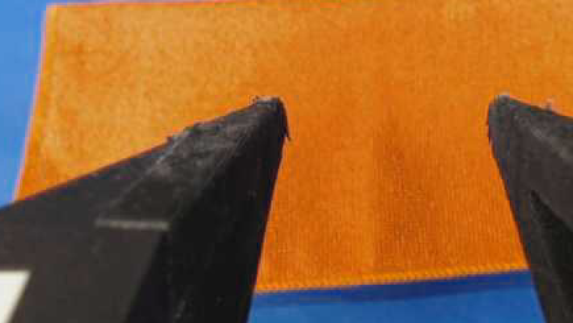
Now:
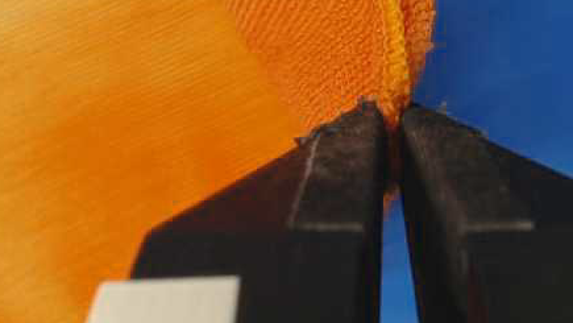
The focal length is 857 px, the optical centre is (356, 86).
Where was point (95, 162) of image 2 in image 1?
[460, 205]
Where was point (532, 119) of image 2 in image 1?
out of view
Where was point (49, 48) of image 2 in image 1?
[439, 120]
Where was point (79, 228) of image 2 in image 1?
[441, 248]
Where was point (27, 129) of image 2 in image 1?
[413, 171]
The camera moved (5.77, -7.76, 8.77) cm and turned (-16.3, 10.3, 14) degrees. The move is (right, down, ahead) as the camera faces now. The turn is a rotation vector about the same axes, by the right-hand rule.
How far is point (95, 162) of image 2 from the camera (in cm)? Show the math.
In image 1: (460, 205)
Lens distortion: small
Corrected for the turn = (460, 205) rotated by (16.3, -10.3, -14) degrees = (302, -48)
Disparity in y = -48 - 162 = -210 px
Pixels from centre = -48 - 86 = -134 px
Depth = (focal length · move down - pixels from centre · move ahead) / disparity = (857 · (-7.76) - (-134) · 8.77) / (-210) = (-6650.32 - (-1175.18)) / (-210) = -5475.14 / (-210) = 26.1 cm
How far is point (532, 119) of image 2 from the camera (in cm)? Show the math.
In image 1: out of view, so can't triangulate
Depth by eye ≈ 27.8 cm
